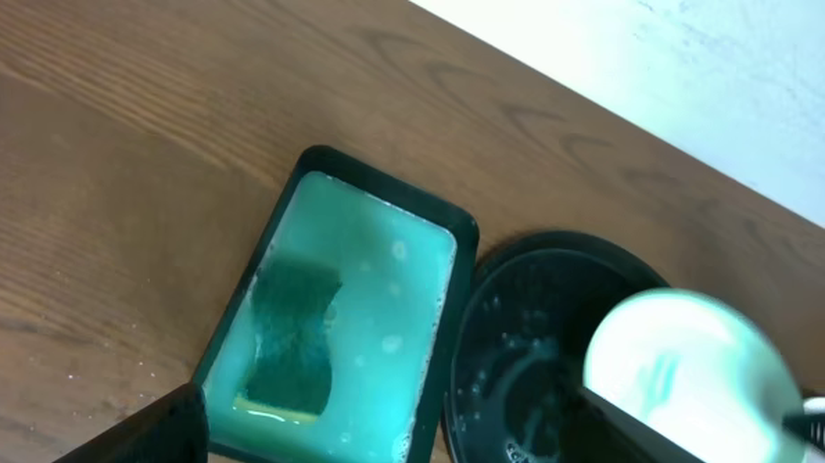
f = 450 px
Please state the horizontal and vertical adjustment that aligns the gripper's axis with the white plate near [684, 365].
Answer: 27.7 centimetres right, 20.5 centimetres down
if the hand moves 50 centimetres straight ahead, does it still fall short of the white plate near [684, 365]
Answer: no
